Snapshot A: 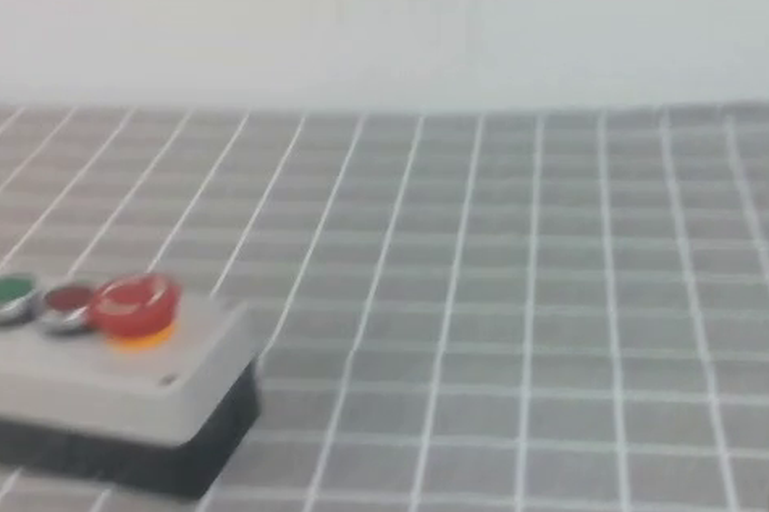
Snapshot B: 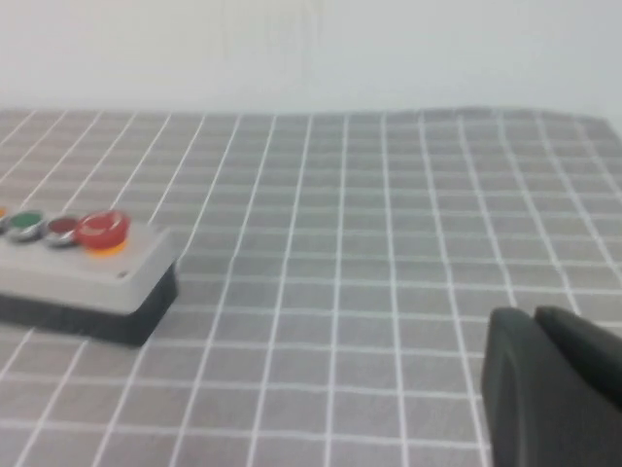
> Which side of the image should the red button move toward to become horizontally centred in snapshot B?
Right.
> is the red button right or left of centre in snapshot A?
Left.
